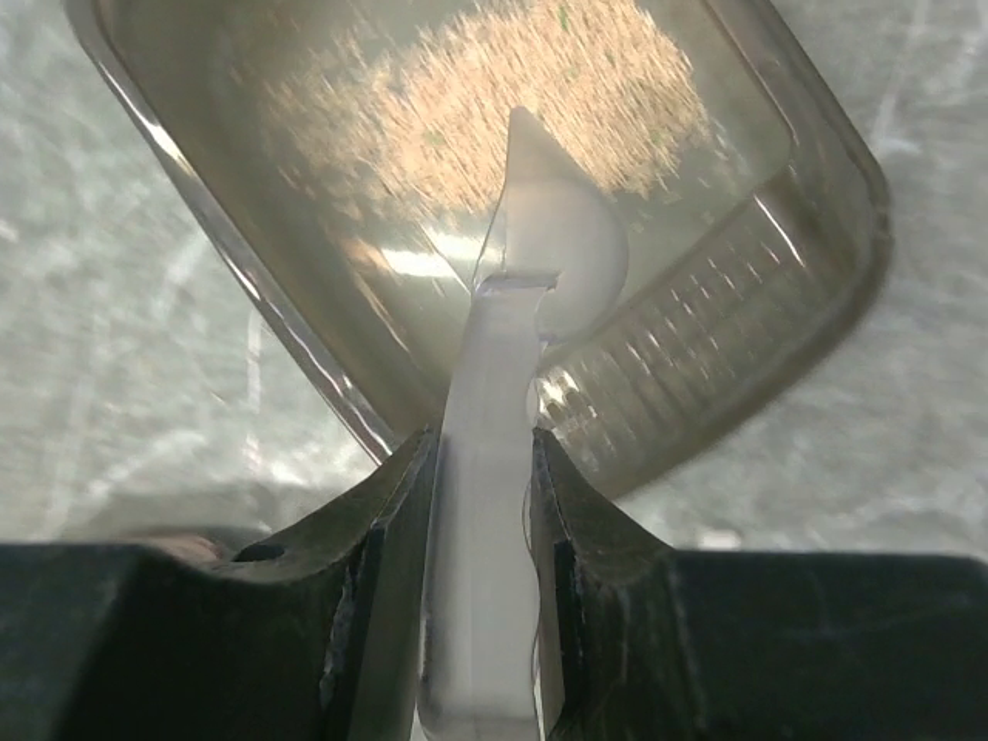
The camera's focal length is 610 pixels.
Prompt: Along the direction of approach, how far does the translucent scoop at pixel (553, 258) lie ahead of the tips? In centimeters, please. Format: JSON
Response: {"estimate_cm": 5.7}

Prompt: The translucent scoop at pixel (553, 258) is on the left or the right of the end effector? Format: JSON
Response: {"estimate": "right"}

